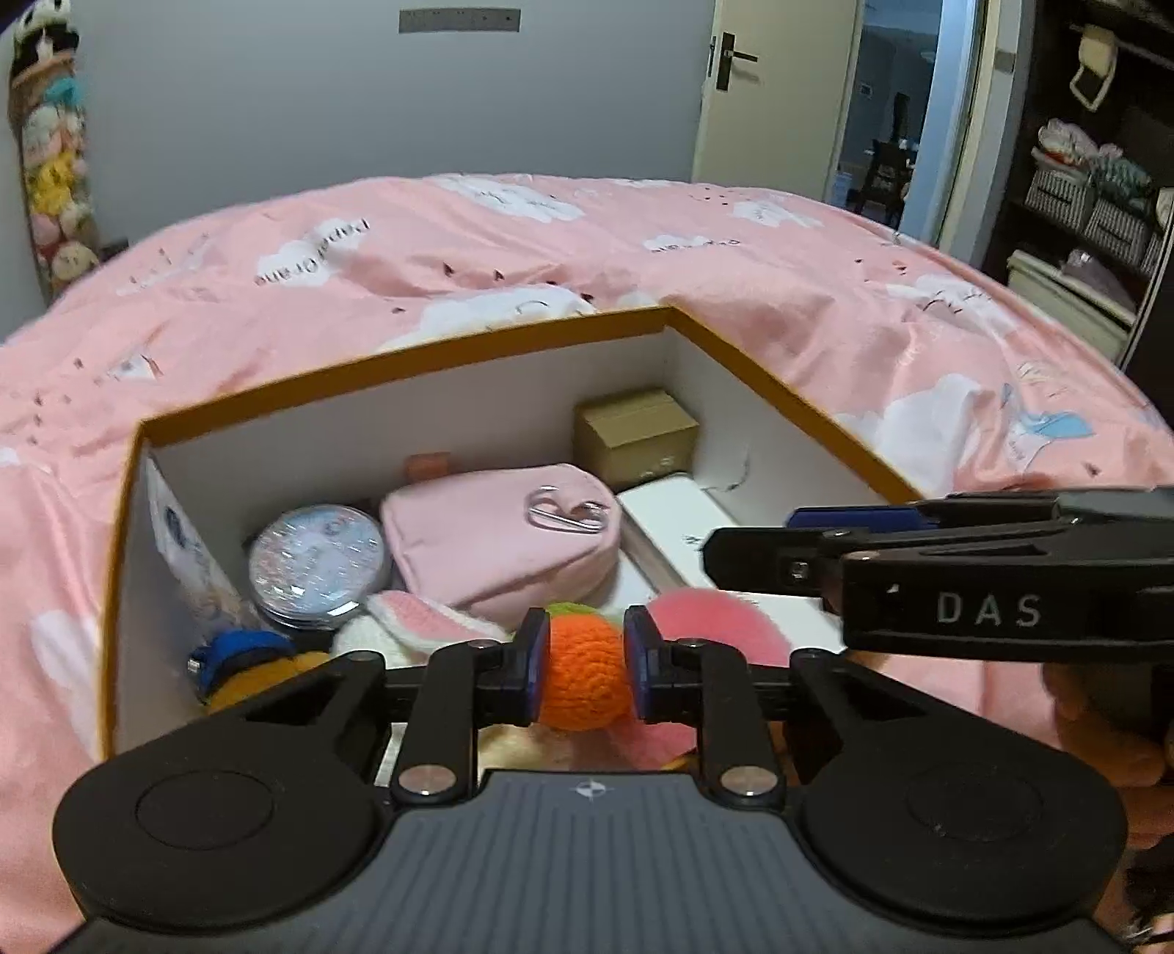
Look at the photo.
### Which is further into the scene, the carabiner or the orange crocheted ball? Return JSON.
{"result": "carabiner"}

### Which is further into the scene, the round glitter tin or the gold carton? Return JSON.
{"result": "gold carton"}

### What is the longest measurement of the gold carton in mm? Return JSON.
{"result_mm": 75}

